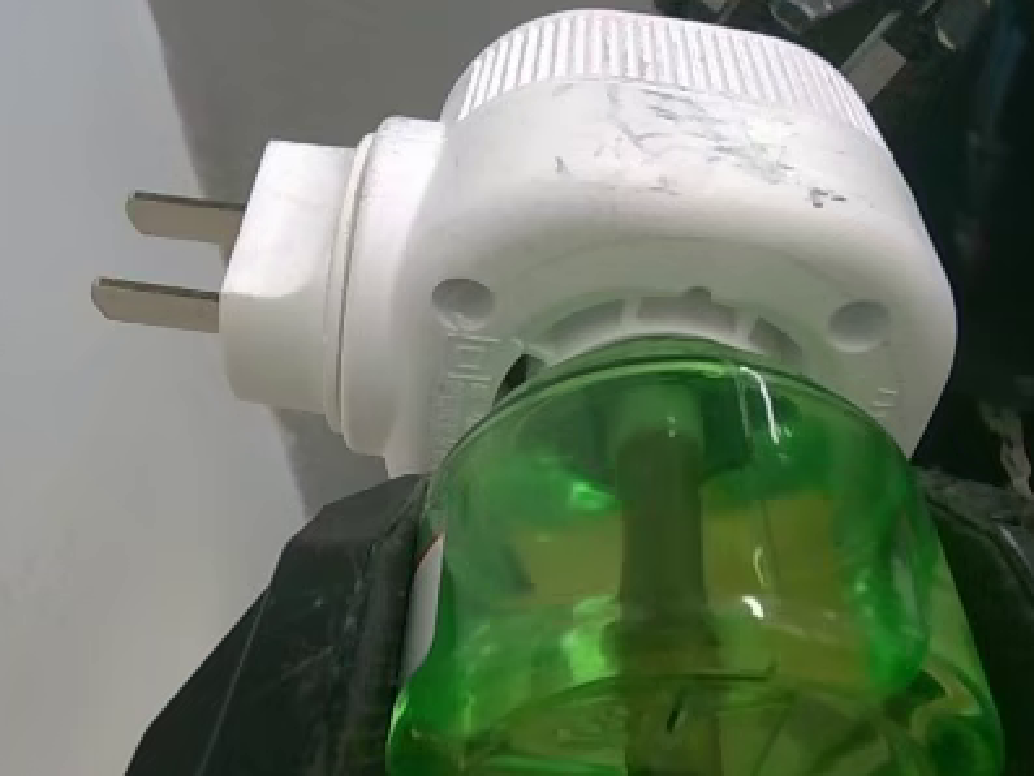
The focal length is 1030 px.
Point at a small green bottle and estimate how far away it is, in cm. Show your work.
Pixel: (691, 704)
Edges: (412, 594), (983, 684)
Apparent size = √((983 - 412)² + (684 - 594)²) = 578 px
Physical size ≈ 3.9 cm
Depth = focal length × physical size / apparent size = 1030 × 3.9 / 578 = 6.9 cm
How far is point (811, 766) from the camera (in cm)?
7.1
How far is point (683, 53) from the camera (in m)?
0.104
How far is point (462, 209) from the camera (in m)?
0.091
